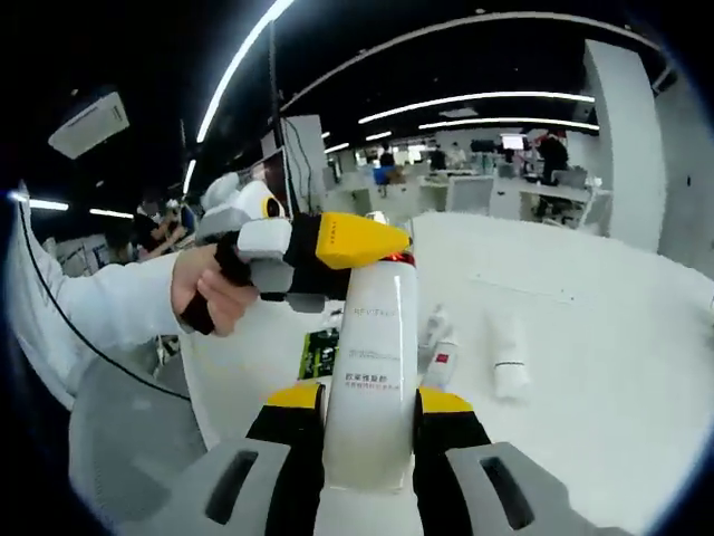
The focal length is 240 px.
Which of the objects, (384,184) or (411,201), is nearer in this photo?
(411,201)

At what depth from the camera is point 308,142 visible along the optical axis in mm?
4367

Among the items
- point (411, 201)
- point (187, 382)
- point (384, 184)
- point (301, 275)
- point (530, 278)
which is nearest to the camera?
point (301, 275)

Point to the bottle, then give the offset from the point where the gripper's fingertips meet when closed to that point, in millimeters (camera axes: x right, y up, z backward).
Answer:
(374, 380), offset (-10, 14, 39)

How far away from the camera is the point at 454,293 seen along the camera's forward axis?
1.509ft

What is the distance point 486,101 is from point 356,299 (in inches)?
234.05

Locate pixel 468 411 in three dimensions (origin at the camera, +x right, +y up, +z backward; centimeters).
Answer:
(3.8, -5.3, -7.8)

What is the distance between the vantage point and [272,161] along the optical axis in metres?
0.647

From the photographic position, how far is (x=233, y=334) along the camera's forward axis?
1.420 ft

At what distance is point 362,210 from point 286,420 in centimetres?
430.0

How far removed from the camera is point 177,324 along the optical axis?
0.480ft

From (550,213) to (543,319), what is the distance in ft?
10.469

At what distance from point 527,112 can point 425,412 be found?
6.087 m

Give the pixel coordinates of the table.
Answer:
(625,369)

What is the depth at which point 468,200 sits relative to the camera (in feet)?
5.642

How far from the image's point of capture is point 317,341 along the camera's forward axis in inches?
15.23

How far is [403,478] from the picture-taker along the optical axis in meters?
0.068

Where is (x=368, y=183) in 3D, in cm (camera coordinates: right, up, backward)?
(-4.7, 139.7, -328.2)

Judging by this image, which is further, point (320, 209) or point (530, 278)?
point (320, 209)
